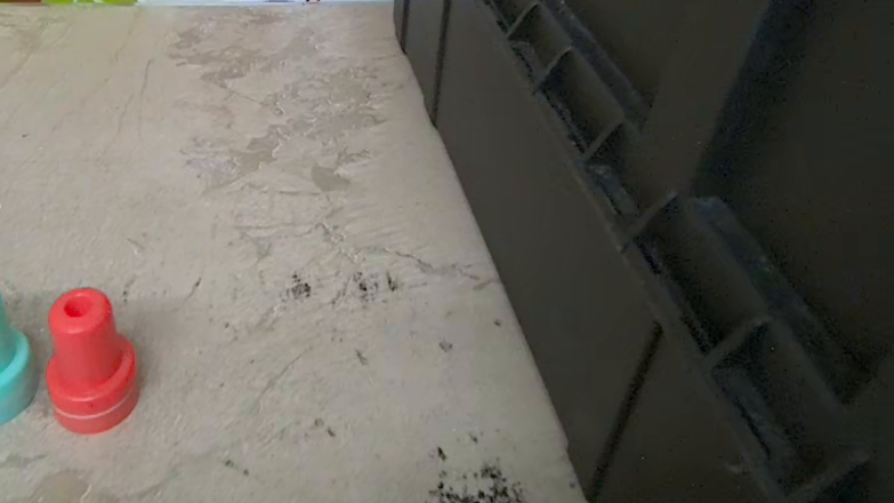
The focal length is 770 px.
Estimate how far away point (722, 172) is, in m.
0.155
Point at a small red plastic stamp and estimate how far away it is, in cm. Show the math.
Location: (96, 361)
Endpoints: (87, 288), (95, 433)
Size in the image = √((95 - 87)² + (433 - 288)²) = 145 px
Physical size ≈ 4.2 cm
Depth = focal length · physical size / size in the image = 770 · 4.2 / 145 = 22.3 cm
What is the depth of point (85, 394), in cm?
22.7
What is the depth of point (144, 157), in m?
0.340
